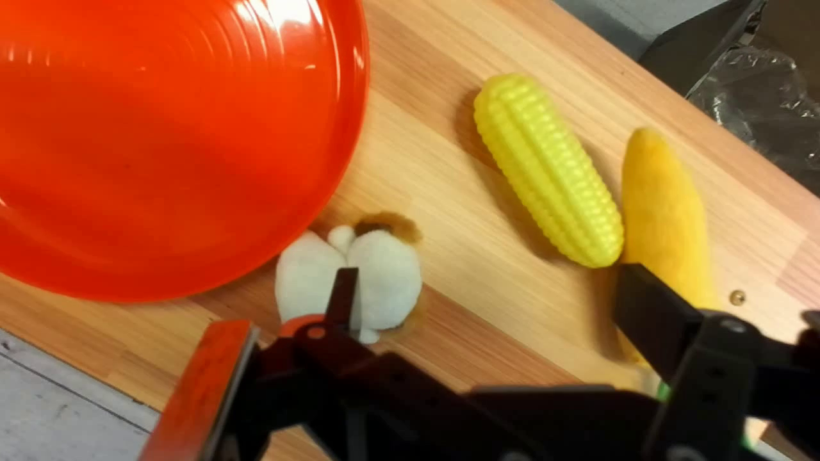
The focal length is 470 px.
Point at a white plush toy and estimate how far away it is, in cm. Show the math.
Location: (371, 247)
Endpoints: (275, 282), (420, 276)
Apparent span = √((420 - 275)² + (282 - 276)²) = 145 px
Real span ≈ 6.0 cm
Distance from the camera = focal length · real span / apparent span = 470 · 6.0 / 145 = 19.4 cm
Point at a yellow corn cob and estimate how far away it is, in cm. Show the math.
Location: (542, 159)
Endpoints: (490, 79), (610, 265)
Apparent span = √((610 - 490)² + (265 - 79)²) = 221 px
Real span ≈ 9.7 cm
Distance from the camera = focal length · real span / apparent span = 470 · 9.7 / 221 = 20.6 cm
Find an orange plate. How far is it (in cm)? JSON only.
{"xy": [183, 101], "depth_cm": 20.3}
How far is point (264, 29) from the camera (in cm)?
20.3
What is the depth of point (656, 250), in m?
0.203
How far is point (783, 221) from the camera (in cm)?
24.6
